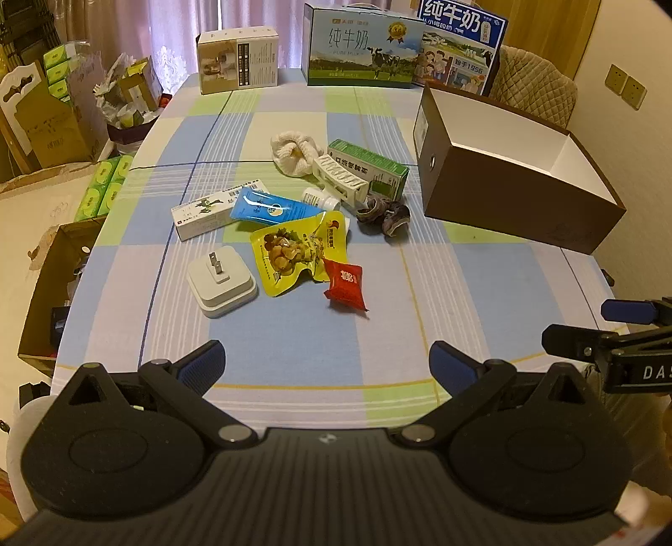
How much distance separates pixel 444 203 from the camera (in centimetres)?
39.6

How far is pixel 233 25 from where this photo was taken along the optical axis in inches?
45.98

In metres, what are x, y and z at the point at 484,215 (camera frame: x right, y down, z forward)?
(0.219, -0.074, 0.398)

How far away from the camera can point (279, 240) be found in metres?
0.348

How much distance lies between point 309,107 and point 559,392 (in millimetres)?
644

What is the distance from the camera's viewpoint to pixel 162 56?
1203mm

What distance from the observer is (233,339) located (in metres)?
0.293

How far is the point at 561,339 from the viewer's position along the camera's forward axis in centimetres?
14.5

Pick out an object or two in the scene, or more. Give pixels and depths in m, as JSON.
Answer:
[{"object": "white plug", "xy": [221, 280], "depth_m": 0.295}, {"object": "cream cloth", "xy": [294, 153], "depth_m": 0.428}, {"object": "green carton", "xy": [370, 168], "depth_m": 0.399}, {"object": "yellow pouch", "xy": [298, 250], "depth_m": 0.335}, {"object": "checked tablecloth", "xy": [294, 336], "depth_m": 0.301}, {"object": "white rack", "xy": [342, 179], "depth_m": 0.387}]

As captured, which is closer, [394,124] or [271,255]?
[271,255]

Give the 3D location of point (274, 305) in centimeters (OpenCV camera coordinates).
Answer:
(-5.6, 3.9, 31.9)

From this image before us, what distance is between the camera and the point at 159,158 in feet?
1.495

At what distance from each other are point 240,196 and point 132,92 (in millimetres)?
965

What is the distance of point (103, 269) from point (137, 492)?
38.0 centimetres

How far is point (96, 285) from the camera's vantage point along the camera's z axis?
0.306 meters

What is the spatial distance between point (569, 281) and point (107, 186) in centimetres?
102.0

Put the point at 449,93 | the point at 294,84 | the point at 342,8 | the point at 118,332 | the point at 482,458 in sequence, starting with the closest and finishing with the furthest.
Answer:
the point at 482,458 < the point at 118,332 < the point at 449,93 < the point at 342,8 < the point at 294,84

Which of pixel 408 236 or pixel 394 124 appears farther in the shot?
pixel 394 124
